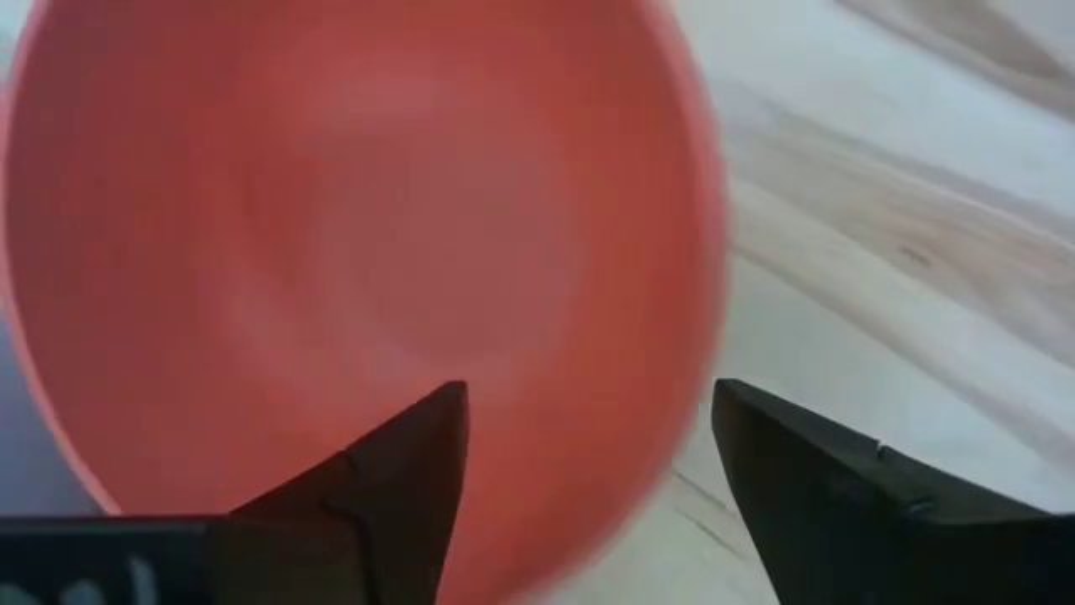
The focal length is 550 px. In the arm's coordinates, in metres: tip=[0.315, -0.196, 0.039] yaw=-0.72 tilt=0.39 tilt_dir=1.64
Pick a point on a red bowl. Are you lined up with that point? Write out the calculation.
Red bowl: pixel (360, 200)
Where the gripper would land: (609, 375)
Gap right in the picture ≈ -0.076 m
Gap up in the picture ≈ 0.044 m
Picture right, in the arm's axes = (cos(yaw), sin(yaw)) = (cos(-0.72), sin(-0.72)) = (0.752, -0.659)
Picture up, in the arm's axes = (-sin(yaw), cos(yaw)) = (0.659, 0.752)
Move = gap right × picture right + gap up × picture up = -0.076 × (0.752, -0.659) + 0.044 × (0.659, 0.752) = (-0.028, 0.083) m
New position = tip + move = (0.315, -0.196) + (-0.028, 0.083) = (0.287, -0.113) m
Length of the move = √((-0.028)² + 0.083²) = 0.088 m
Lined up (within 0.02 m)? 0.088 ≥ 0.02, so no
